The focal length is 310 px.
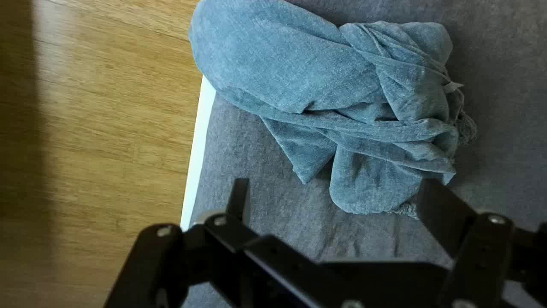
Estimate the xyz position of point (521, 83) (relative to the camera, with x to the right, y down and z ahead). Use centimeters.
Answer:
(56.9, -16.8, 72.9)

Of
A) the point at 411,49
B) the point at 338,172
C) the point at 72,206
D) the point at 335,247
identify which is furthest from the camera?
the point at 72,206

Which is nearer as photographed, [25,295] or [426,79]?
[426,79]

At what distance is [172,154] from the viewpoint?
1.331 metres

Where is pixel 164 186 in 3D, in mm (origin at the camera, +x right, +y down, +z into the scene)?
(-501, 138, 1409)

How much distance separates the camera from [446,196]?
136 millimetres

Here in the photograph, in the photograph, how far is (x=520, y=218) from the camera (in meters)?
0.964

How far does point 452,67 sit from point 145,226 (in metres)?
1.417

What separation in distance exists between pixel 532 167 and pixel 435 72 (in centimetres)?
53.6

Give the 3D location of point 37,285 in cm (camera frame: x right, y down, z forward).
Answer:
(-124.9, 68.5, 164.8)

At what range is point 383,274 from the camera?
0.091m

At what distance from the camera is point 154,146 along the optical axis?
1.303 m

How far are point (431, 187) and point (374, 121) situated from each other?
1.678 feet

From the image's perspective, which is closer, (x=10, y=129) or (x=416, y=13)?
(x=416, y=13)

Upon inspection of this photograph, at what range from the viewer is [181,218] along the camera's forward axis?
104.7 cm

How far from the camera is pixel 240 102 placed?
71.8 centimetres

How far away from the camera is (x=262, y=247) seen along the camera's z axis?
9.3 centimetres

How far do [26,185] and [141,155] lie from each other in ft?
1.701

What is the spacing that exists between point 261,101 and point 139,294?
63.3 cm

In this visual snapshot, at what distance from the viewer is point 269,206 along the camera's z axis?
0.935 meters

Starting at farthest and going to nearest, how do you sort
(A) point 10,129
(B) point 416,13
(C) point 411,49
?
(A) point 10,129
(B) point 416,13
(C) point 411,49

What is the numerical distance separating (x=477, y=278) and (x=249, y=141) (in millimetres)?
743

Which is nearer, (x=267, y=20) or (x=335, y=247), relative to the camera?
(x=267, y=20)
